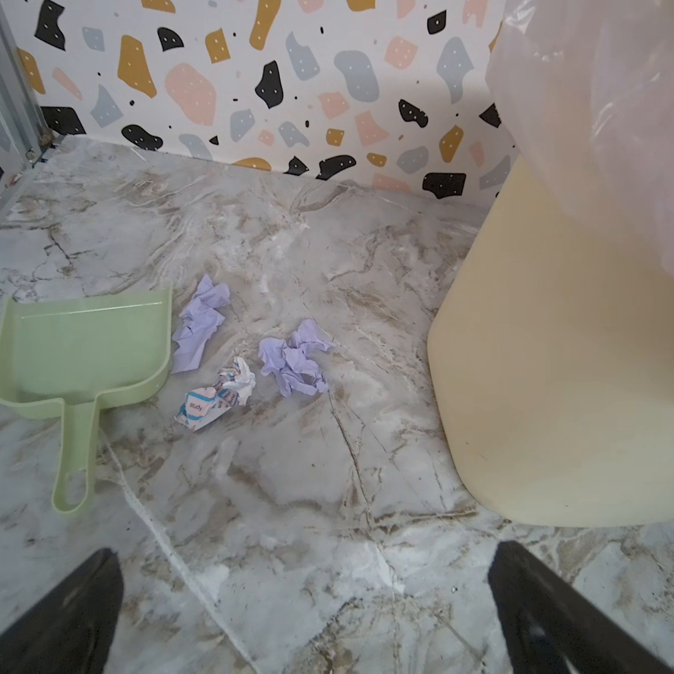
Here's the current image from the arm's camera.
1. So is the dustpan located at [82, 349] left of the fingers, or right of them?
For the dustpan, it's left.
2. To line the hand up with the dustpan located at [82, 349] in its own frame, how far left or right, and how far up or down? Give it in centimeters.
Move the gripper 17.6 centimeters left and 4.6 centimeters down.
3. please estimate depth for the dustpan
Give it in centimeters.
30.6 centimeters, roughly.
